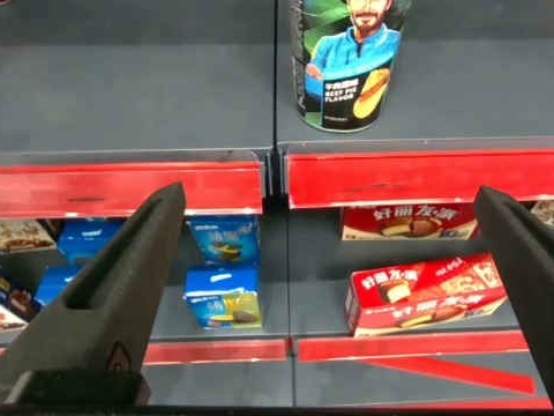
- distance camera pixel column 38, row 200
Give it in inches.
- Around 11.5 inches.
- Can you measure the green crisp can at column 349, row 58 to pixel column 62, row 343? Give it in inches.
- That's roughly 9.1 inches.
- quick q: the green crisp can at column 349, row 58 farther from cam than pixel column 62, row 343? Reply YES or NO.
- YES.
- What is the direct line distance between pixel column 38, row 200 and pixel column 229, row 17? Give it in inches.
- Around 9.8 inches.
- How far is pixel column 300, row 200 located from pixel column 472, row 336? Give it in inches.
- I'd say 18.7 inches.
